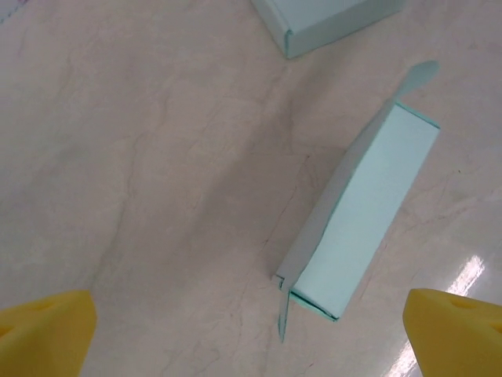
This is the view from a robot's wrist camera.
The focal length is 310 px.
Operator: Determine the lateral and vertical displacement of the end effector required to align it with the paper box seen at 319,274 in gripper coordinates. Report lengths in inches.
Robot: right 1.7, down 2.3
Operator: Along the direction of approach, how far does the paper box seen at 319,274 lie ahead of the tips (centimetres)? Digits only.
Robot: 7.9
